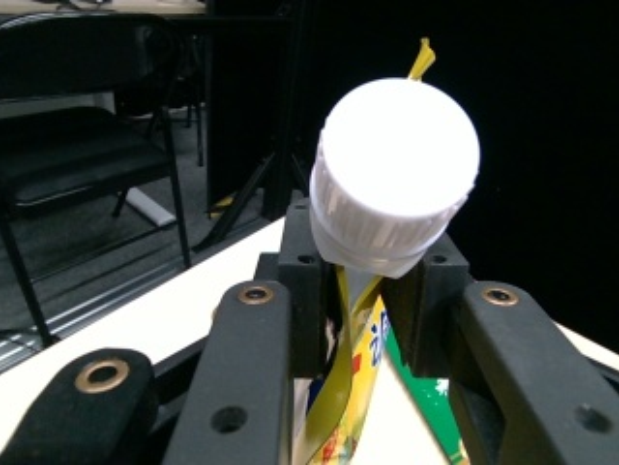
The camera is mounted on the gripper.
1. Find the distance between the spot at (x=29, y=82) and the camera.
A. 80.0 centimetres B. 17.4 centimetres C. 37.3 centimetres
A
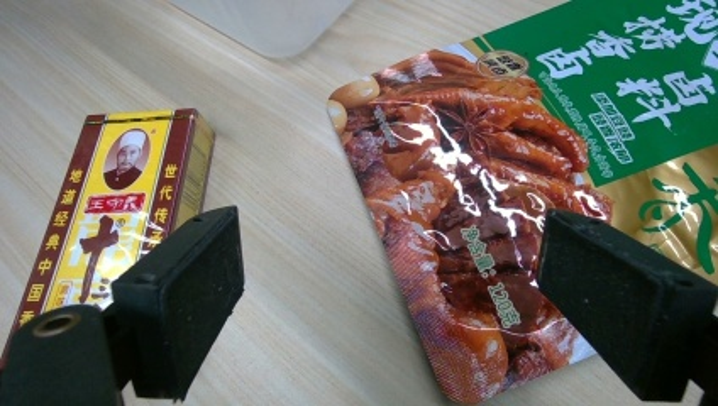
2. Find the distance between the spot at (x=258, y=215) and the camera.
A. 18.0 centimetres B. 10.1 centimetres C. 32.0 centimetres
A
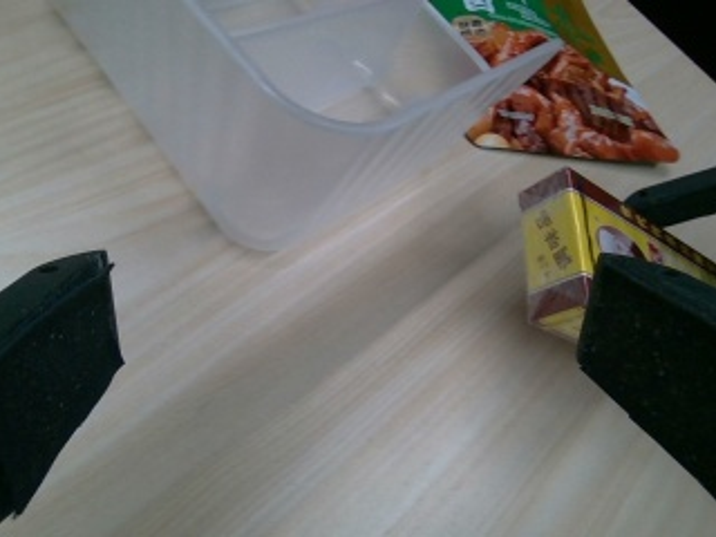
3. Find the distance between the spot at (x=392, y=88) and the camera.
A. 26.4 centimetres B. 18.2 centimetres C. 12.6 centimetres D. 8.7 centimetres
A
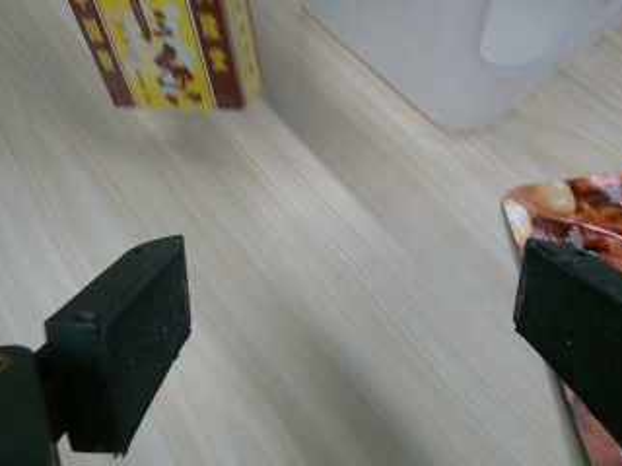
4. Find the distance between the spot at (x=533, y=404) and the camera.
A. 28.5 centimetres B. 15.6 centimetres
B
